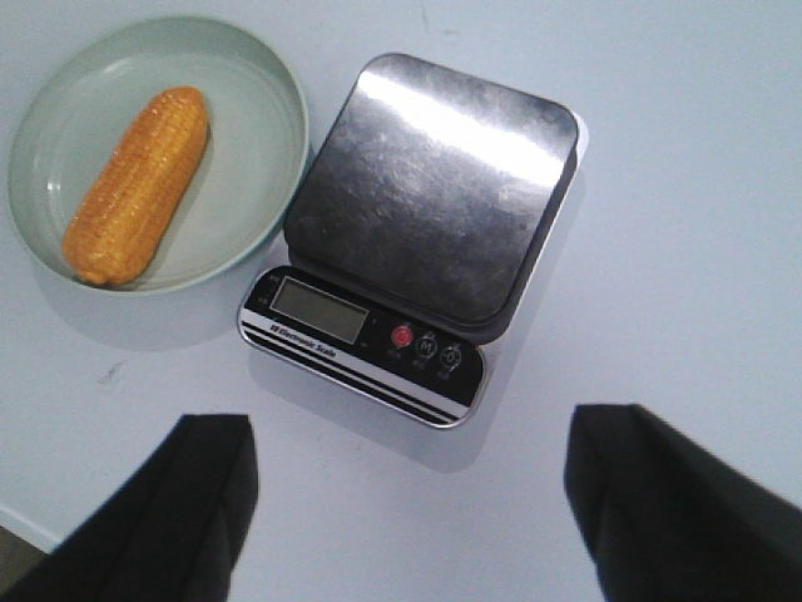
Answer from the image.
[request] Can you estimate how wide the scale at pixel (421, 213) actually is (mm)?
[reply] approx. 140 millimetres
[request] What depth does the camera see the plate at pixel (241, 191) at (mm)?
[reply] approx. 399 millimetres
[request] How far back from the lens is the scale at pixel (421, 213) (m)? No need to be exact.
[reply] approx. 0.35 metres
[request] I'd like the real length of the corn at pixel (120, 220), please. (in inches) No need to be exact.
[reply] approx. 5 inches
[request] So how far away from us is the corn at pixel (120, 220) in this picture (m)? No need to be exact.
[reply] approx. 0.36 metres
